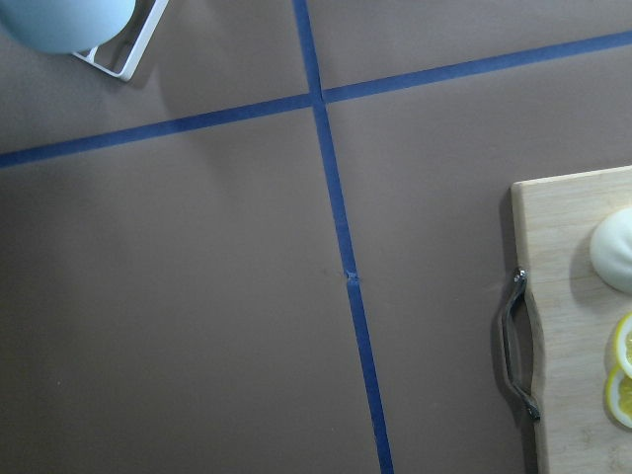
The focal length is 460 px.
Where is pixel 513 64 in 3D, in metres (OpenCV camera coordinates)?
(0.140, -0.125, 0.326)

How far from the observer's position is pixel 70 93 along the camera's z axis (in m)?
0.328

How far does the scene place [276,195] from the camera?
33.6cm

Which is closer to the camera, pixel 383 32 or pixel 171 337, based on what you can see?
pixel 383 32

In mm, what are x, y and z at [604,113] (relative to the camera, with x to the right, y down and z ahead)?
(207, -91, 329)

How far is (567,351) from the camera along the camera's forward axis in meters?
0.331

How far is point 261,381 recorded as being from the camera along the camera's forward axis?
0.349 m

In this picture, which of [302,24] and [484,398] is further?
[484,398]

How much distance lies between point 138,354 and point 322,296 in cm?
14.6

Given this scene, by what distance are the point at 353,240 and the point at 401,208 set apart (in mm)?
42

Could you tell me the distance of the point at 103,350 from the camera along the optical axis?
347 mm

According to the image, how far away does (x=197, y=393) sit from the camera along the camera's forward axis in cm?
35.0

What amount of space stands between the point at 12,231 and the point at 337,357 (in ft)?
0.848

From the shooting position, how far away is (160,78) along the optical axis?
12.90 inches

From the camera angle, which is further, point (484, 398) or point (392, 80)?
point (484, 398)

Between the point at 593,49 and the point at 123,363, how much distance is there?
1.355 feet

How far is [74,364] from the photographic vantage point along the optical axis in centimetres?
34.8

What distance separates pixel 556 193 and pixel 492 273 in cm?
7.1

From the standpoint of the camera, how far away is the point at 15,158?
333 millimetres

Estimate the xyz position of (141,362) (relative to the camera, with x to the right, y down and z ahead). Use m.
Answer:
(-0.132, 0.093, 0.348)

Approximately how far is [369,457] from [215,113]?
11.18 inches
